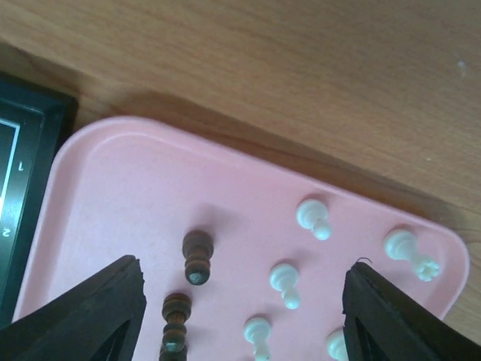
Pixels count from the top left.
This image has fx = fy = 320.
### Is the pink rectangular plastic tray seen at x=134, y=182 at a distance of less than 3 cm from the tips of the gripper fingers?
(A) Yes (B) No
B

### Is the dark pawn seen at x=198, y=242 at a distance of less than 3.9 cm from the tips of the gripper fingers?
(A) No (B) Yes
A

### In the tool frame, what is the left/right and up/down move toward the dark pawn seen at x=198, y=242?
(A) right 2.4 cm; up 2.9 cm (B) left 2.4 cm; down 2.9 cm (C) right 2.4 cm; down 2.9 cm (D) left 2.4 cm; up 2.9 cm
B

